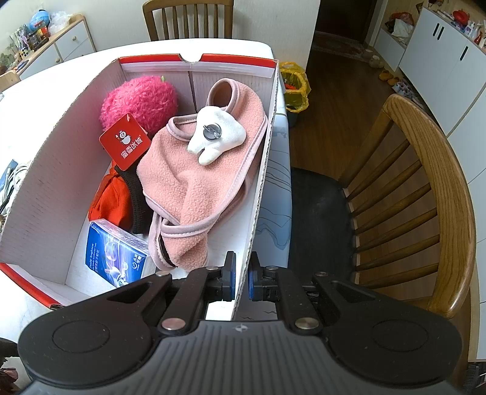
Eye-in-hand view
| width of the white tooth-shaped plush in scene | 2.1 inches. |
| larger camera distance the white tooth-shaped plush or the curved-back wooden chair | The curved-back wooden chair. |
